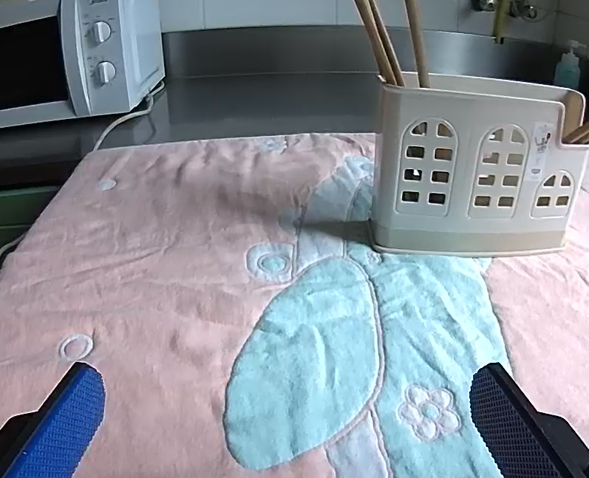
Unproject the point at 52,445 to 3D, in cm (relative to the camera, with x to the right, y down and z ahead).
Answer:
(-4.8, 4.1, 7.5)

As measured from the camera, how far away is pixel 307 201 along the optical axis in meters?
0.465

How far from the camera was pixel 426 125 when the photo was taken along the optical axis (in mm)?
324

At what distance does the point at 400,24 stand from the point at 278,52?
32.4 cm

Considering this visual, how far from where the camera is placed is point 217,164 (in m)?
0.544

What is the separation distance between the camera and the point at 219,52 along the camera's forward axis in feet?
3.437

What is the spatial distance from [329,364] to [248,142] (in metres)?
0.403

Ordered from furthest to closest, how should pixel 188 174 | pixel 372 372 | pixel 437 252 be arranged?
pixel 188 174 > pixel 437 252 > pixel 372 372

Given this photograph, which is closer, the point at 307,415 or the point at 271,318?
the point at 307,415

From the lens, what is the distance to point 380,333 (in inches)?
12.04

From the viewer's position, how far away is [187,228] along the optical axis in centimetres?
41.9

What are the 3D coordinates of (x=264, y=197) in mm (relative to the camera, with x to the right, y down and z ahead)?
(-31, -43, 472)

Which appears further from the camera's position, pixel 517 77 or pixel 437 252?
pixel 517 77

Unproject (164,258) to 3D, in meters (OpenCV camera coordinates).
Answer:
(-0.110, 0.017, 0.377)

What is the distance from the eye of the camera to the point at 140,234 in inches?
16.20

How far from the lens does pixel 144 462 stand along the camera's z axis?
0.215 m

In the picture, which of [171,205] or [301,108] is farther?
[301,108]

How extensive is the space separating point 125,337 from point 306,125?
0.500 meters

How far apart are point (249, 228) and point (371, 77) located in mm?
770

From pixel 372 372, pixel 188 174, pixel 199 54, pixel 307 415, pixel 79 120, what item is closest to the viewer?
pixel 307 415

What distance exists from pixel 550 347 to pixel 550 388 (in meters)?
0.039

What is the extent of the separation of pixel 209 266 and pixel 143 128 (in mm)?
437

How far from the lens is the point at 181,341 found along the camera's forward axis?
29.4cm
